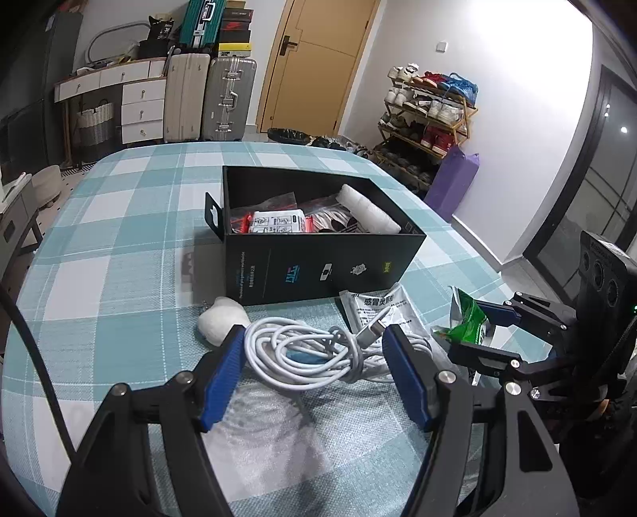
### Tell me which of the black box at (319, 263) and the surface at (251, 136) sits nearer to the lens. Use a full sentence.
Of the black box at (319, 263) and the surface at (251, 136), nearest the camera position is the black box at (319, 263).

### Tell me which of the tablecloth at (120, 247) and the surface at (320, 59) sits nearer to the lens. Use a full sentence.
Of the tablecloth at (120, 247) and the surface at (320, 59), nearest the camera position is the tablecloth at (120, 247).

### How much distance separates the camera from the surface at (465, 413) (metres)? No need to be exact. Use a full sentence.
In camera coordinates, the surface at (465, 413) has a depth of 0.05m.

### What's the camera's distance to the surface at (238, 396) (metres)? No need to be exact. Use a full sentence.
Along the camera's viewing axis, the surface at (238, 396) is 0.14m out.

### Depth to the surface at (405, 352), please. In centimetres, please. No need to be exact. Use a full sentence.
The distance from the camera to the surface at (405, 352) is 9cm.

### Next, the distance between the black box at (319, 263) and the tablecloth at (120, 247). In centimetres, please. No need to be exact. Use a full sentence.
The distance of the black box at (319, 263) from the tablecloth at (120, 247) is about 21cm.

